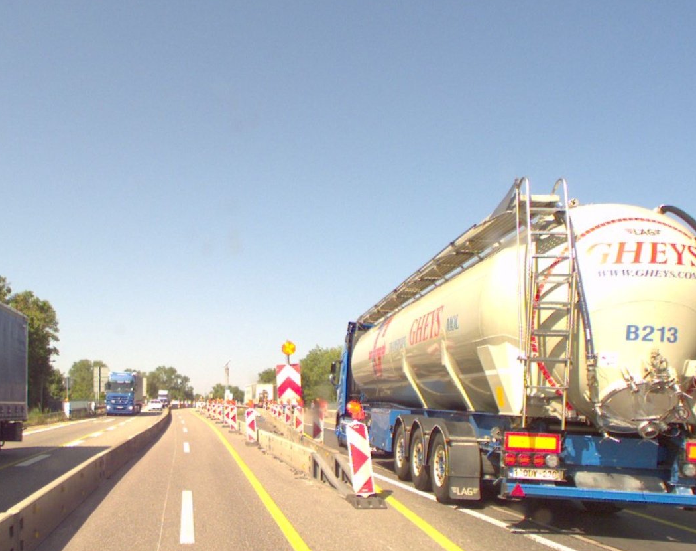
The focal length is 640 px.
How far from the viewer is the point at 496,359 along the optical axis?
8132mm

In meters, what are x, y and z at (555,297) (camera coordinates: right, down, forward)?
(1.84, 0.26, 6.70)

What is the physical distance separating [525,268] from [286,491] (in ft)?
17.0

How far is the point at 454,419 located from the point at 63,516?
6.46 meters

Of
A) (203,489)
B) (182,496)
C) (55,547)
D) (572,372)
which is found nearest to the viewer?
(55,547)

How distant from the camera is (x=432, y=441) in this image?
9.90 metres

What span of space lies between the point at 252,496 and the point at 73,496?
9.31ft

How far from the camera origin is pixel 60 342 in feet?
160

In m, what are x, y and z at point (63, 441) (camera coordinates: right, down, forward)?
(-10.60, 5.98, 21.98)

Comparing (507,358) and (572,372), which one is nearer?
(572,372)

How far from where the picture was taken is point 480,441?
8652mm

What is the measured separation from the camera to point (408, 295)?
576 inches

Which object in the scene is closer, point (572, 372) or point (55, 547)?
point (55, 547)

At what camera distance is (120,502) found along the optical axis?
8.61 m

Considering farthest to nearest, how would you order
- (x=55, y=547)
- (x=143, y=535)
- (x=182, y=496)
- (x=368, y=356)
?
(x=368, y=356) > (x=182, y=496) > (x=143, y=535) > (x=55, y=547)

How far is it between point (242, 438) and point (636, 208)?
19512mm

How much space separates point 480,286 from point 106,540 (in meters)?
5.37

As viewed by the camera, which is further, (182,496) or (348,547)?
(182,496)

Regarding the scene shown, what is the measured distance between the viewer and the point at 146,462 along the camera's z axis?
1458 cm

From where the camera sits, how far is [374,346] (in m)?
15.5

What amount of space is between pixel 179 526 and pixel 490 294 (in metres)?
4.50

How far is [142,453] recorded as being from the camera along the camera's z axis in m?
17.0

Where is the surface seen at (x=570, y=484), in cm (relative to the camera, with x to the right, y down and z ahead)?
(214, 208, 685)
